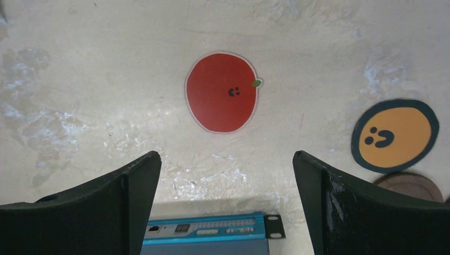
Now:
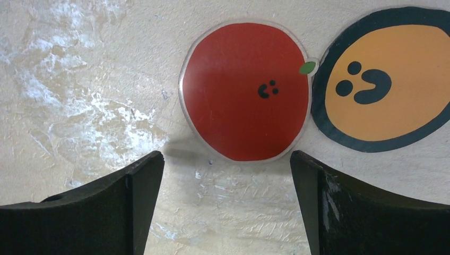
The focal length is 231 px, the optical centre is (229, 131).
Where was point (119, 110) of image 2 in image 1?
[55, 114]
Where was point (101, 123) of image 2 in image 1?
[48, 123]
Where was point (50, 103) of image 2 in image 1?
[19, 117]
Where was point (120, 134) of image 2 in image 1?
[59, 128]
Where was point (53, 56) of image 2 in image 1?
[16, 91]
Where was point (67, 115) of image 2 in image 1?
[29, 122]
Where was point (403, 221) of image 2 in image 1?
on the gripper
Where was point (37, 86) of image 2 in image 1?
[11, 109]
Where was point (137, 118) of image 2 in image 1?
[66, 117]
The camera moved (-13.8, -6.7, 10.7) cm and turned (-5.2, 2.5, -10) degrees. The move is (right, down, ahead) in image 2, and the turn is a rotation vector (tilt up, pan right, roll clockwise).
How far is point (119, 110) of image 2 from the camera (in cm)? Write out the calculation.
Match in image 1: (55, 114)
Lens distortion: small
With the camera's turn undone = (55, 114) rotated by (5.2, -2.5, 10) degrees = (43, 59)
Shift in x = 43 - 119 = -76 px
Pixels from centre = 43 - 229 = -186 px
Depth = (focal length * move right - pixels from centre * move ahead) / shift = (231 * (-13.8) - (-186) * 10.7) / (-76) = (-3187.8 - (-1990.2)) / (-76) = -1197.6 / (-76) = 15.8 cm
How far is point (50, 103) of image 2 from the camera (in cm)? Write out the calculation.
Match in image 1: (19, 117)
Lens distortion: small
With the camera's turn undone = (19, 117) rotated by (5.2, -2.5, 10) degrees = (4, 55)
Shift in y = 55 - 103 = -48 px
Pixels from centre = 55 - 131 = -76 px
Depth = (focal length * move down - pixels from centre * move ahead) / shift = (231 * (-6.7) - (-76) * 10.7) / (-48) = (-1547.7 - (-813.2)) / (-48) = -734.5 / (-48) = 15.3 cm
